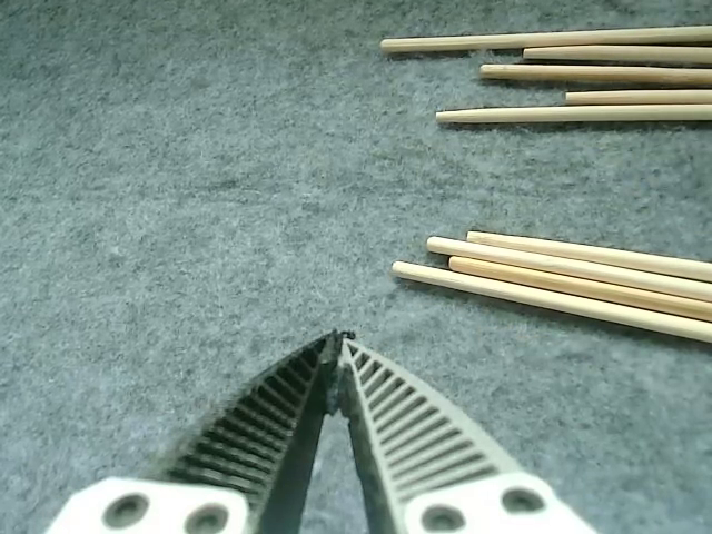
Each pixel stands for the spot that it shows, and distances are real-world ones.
> Between the spot at pixel column 343, row 99 and the spot at pixel column 196, row 68, how far is it?
~8.9 centimeters
> what depth is the spot at pixel column 343, row 99 at
~22.8 centimeters
> Is the spot at pixel column 129, row 171 farther from the camera than the spot at pixel column 306, row 241, or is it the other way around?
the spot at pixel column 129, row 171
> Tell me the distance between the camera and the spot at pixel column 506, row 230.
~18.1 centimeters
> Tell me the distance from the viewpoint to the spot at pixel column 665, row 492.
~13.7 centimeters
